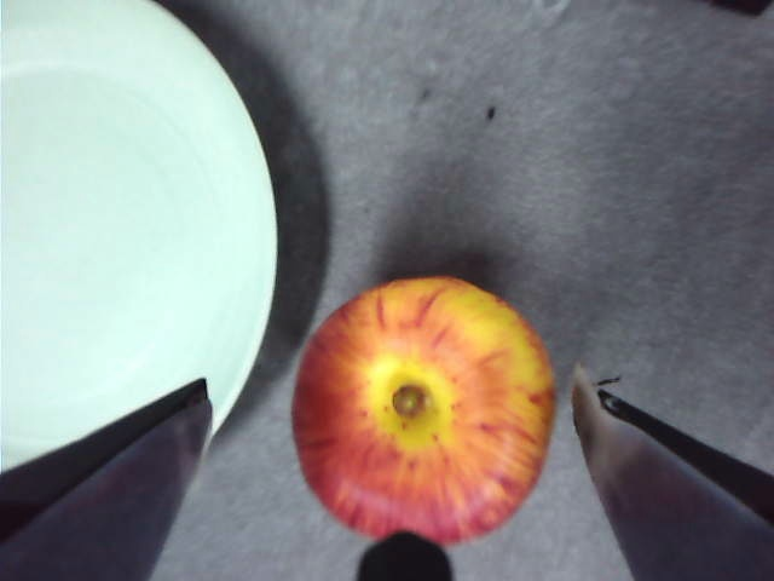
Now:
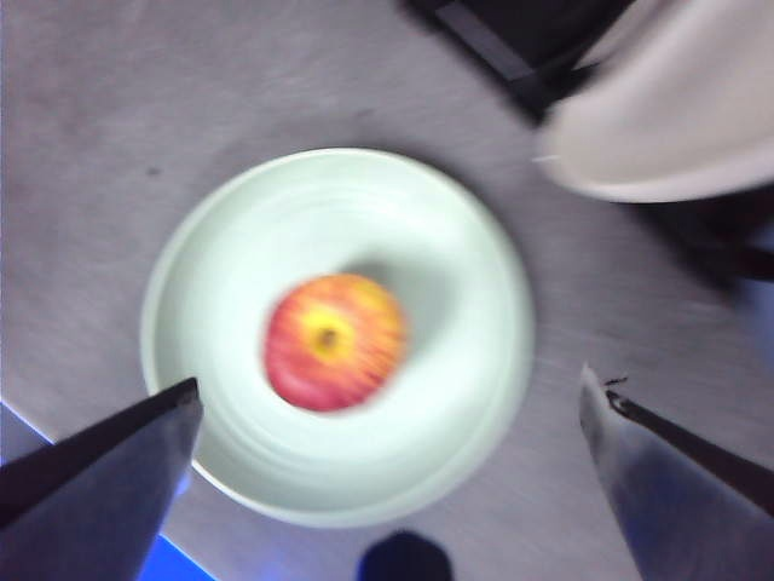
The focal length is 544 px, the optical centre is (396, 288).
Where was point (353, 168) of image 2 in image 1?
out of view
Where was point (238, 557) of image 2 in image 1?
out of view
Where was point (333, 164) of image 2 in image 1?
out of view
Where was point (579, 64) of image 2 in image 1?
out of view
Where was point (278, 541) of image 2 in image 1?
out of view
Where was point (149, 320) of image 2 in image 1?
out of view
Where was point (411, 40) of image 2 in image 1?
out of view
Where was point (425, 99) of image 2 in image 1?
out of view
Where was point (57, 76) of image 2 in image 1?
out of view
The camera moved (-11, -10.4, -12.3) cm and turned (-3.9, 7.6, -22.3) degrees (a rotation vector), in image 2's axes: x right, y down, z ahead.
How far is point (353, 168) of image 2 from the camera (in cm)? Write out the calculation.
Same point in image 1: out of view, so can't triangulate
Depth ~ 29.0 cm
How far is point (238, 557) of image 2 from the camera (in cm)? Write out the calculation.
Same point in image 1: out of view, so can't triangulate
Depth ~ 31.3 cm
